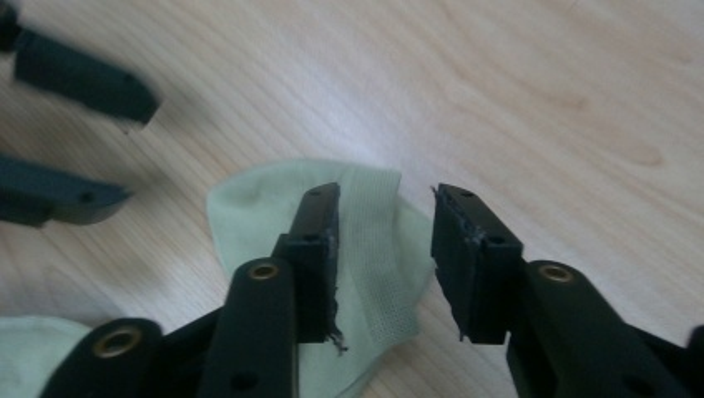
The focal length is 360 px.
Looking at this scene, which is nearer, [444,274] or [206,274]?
[444,274]

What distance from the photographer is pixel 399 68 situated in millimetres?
182

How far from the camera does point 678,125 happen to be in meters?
0.175

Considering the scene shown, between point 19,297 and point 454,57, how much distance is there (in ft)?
0.720

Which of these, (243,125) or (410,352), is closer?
(410,352)

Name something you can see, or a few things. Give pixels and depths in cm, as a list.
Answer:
- small sock [251, 218]: 15.0 cm

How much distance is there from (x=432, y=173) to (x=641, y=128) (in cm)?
10.8

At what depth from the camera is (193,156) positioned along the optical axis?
163mm

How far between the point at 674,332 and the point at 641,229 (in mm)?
42

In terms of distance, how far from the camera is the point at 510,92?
179mm

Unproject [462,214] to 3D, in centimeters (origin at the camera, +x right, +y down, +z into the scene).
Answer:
(2.6, 0.4, 8.3)

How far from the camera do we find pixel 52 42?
0.367 ft

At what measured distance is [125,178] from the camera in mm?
159

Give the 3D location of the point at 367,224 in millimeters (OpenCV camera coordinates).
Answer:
(6, 10, 140)

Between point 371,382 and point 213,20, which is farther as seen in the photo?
point 213,20

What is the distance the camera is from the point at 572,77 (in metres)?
0.183

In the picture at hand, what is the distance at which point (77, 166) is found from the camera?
0.526 feet

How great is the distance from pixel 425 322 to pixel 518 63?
13.8 cm
